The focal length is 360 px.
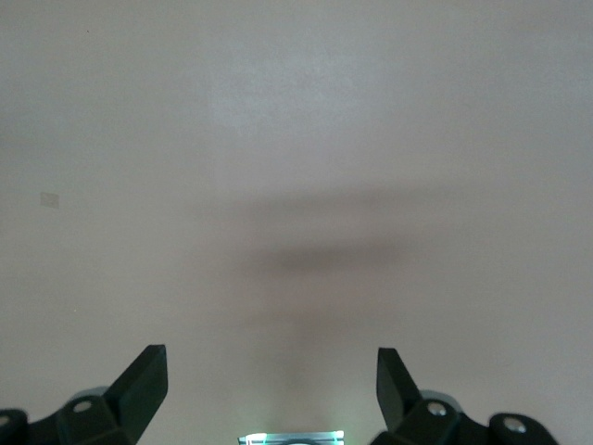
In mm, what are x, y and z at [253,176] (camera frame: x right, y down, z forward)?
(-69, -72, 547)

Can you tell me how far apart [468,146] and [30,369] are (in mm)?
837

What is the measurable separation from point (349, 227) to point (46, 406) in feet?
2.140

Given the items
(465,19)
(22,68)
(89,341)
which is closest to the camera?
(465,19)

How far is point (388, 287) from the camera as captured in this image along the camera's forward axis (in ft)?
1.923

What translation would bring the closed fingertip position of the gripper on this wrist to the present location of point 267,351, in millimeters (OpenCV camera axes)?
(-44, 162, 458)

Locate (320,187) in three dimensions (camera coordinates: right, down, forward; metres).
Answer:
(0.032, -0.055, 0.548)

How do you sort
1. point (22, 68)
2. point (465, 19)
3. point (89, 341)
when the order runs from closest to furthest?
point (465, 19)
point (22, 68)
point (89, 341)

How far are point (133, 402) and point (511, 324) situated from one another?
2.099ft

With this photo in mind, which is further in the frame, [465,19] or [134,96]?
[134,96]

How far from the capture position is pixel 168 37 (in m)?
0.501

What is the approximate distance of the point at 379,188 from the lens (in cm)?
54.6

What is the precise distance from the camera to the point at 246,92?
0.516 meters

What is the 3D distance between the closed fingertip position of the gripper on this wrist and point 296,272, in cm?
42.0

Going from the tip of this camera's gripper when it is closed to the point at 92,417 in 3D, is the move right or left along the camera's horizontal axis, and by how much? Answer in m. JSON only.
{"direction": "left", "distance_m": 0.048}

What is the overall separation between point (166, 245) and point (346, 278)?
0.297 metres

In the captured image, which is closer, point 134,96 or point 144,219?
point 134,96

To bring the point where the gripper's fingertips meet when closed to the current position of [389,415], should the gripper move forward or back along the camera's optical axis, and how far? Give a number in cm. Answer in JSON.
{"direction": "back", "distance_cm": 3.7}

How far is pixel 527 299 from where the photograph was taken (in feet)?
1.919

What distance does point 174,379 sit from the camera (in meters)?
0.642

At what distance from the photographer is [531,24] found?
48.4 centimetres

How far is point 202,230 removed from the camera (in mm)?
570

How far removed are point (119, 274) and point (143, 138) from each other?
0.230 meters

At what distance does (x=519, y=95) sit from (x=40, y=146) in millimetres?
716

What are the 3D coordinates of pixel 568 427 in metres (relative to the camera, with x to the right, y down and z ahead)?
(0.488, 0.369, 0.646)

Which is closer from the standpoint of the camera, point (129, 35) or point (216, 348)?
point (129, 35)

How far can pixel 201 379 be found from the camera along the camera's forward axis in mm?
640
